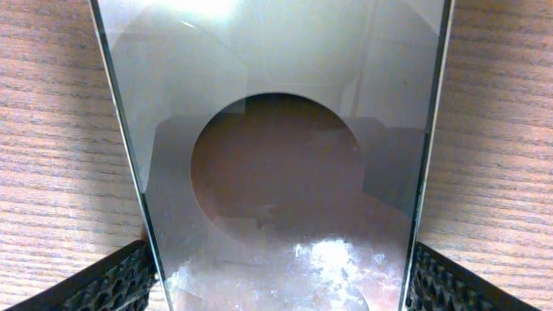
I'd like the distance from the camera to pixel <269, 218>. I need it in cm.
Approximately 8.5 centimeters.
From the camera's point of view, is pixel <319, 62> or pixel <137, 233> farther away?
Pixel <137, 233> is the more distant one.
Based on this photo, what's the distance between pixel <269, 218> and pixel <188, 44>? I need it in cm.
Roughly 5.2 centimeters.
Pixel <294, 216> is how far from the camera? I need it in cm.
It's 8.4 centimeters away.
camera to pixel <263, 107> distance pls
I need it in cm.
Somewhere near 7.4 centimeters.
What distance separates pixel <107, 271> from the camera? I need it in cm.
It's 7.1 centimeters away.
Distance of pixel <188, 44> from the lens? I need it in cm.
It's roughly 6.9 centimeters from the lens.
